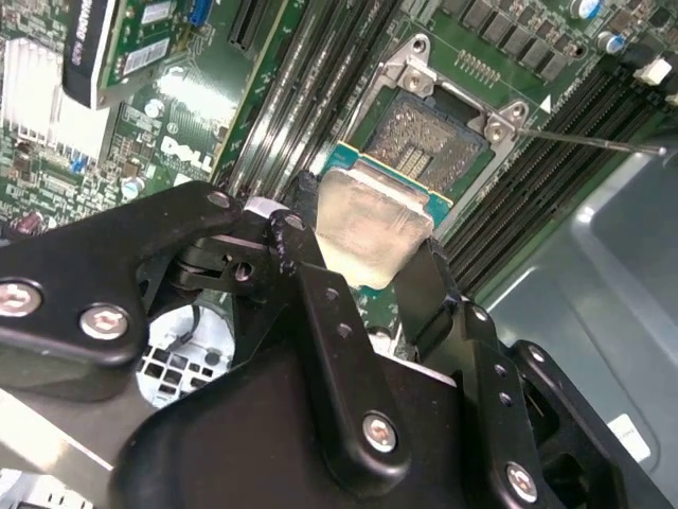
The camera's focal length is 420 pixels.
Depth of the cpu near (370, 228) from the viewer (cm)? I'd estimate 14.7 cm.
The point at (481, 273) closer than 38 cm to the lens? Yes.
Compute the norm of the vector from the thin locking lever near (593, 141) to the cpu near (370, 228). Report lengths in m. It's about 0.126 m.
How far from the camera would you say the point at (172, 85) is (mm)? The point at (172, 85) sits about 190 mm away.
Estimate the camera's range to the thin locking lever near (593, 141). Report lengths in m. It's roughly 0.194 m from the lens.
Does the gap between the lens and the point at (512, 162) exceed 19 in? No.
